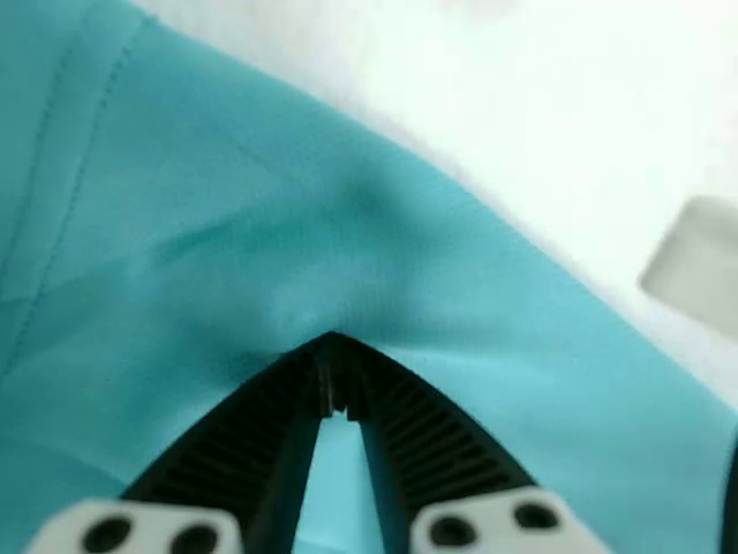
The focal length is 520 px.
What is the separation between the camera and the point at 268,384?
111 millimetres

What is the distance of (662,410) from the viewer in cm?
14.7

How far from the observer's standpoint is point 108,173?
0.124 metres

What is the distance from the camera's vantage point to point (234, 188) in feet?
0.415

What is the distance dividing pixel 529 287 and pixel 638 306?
40 millimetres

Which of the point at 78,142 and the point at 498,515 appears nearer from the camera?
the point at 498,515

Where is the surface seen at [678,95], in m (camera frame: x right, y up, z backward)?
(0.080, 0.047, -0.136)

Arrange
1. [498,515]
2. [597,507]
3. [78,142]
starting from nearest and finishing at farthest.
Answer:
[498,515] < [78,142] < [597,507]

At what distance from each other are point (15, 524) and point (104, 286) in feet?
0.240

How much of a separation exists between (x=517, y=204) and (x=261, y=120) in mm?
70

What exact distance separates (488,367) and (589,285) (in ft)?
0.128

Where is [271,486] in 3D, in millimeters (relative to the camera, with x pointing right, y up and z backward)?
(-16, -35, -86)

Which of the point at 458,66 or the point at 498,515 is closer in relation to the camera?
the point at 498,515

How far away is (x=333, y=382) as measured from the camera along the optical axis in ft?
0.399

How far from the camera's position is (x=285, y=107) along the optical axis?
5.02 inches

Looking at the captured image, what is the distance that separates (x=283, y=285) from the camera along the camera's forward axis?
13.1 centimetres

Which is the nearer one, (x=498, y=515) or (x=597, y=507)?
(x=498, y=515)

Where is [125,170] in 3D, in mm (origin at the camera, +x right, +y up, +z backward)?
(-58, 25, -124)

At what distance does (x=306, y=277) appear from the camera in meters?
0.131

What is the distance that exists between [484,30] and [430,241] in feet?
0.175

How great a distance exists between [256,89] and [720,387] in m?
0.157

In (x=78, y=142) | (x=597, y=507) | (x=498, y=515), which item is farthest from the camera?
(x=597, y=507)

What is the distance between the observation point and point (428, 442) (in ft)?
0.311
